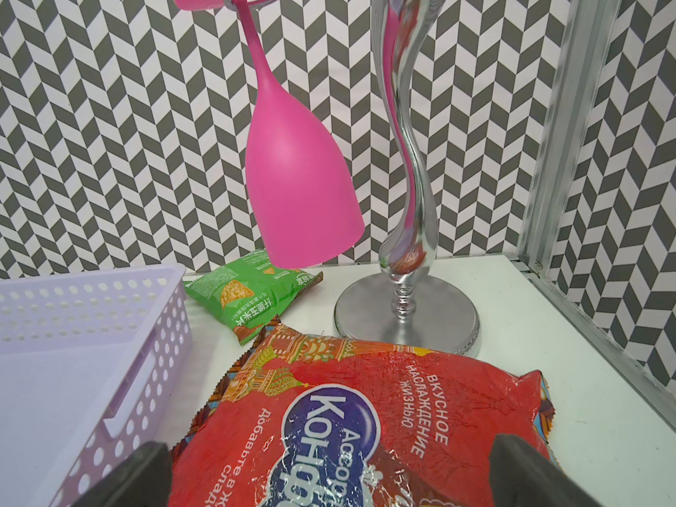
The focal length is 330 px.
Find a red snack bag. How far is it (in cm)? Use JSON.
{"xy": [341, 445], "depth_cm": 19.4}
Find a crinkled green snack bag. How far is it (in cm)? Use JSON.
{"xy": [246, 292], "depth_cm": 36.9}
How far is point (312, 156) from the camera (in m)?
0.220
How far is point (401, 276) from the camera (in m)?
0.304
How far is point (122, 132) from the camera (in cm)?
41.3
